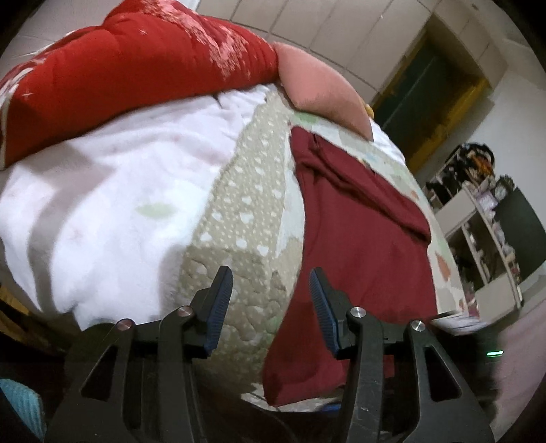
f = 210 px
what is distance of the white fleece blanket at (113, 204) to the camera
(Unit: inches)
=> approx. 6.3 in
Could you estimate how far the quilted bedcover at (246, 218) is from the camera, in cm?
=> approx. 23.9 cm
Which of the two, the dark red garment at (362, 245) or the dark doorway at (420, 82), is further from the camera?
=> the dark doorway
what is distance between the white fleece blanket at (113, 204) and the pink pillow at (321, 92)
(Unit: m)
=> approx. 0.603 m
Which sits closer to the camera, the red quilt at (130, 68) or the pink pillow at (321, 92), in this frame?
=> the red quilt
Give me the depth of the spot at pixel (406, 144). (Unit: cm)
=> approx. 253.9 cm
